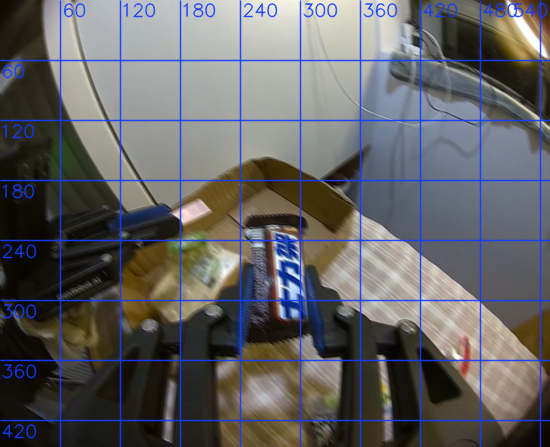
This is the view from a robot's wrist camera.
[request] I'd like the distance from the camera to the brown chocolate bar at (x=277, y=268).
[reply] 11.2 cm.
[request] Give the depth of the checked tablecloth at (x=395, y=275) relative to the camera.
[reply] 21.5 cm.
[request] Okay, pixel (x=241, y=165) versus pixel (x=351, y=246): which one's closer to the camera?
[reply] Pixel (x=351, y=246).
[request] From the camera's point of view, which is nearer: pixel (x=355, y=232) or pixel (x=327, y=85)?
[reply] Pixel (x=355, y=232).
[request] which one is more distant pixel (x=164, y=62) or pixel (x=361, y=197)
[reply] Pixel (x=361, y=197).
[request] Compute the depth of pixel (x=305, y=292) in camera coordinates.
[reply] 10.6 cm.
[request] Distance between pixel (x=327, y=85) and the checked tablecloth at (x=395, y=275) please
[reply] 38.2 cm.
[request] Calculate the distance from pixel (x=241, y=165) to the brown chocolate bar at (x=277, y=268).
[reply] 21.6 cm.
